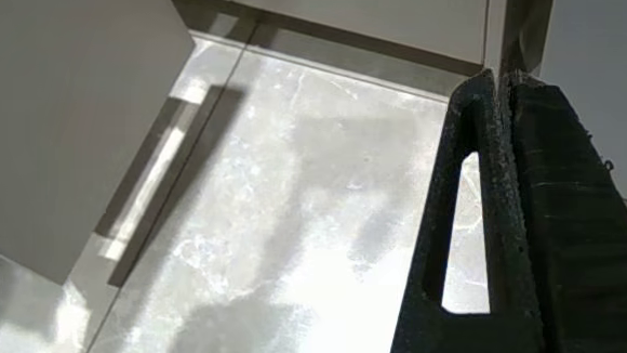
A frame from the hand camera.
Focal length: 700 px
Operator: Estimate depth: pixel (36,159). Answer in centimetres.
Robot: 65.7
Operator: What distance separates pixel (294,306) from pixel (36,159), in centimetres?
Robot: 30.5
Operator: How far off is pixel (186,255) from whoever took this picture, in centimetres?
Robot: 84.8
Operator: Pixel (432,28) vs pixel (130,292), which is nearer the lens?
Robot: pixel (432,28)
Operator: How far would I have to move to get from pixel (167,210) to pixel (130,292) in a straight line, in centimetres?
Robot: 9.9
Operator: What is the Euclidean distance between pixel (186,255) and pixel (133,351), in centimetres?
Robot: 11.4
Operator: Pixel (133,351) — depth, in centimetres?
Robot: 82.0
Operator: Is it more than 200 cm from the camera to pixel (167,210)?
Robot: nope
